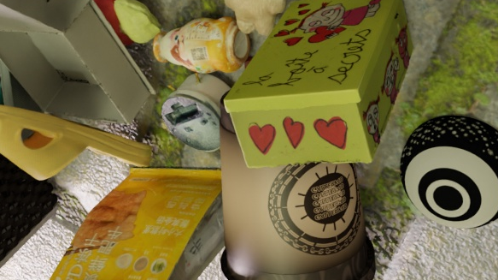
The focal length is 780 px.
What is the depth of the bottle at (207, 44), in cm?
88.9
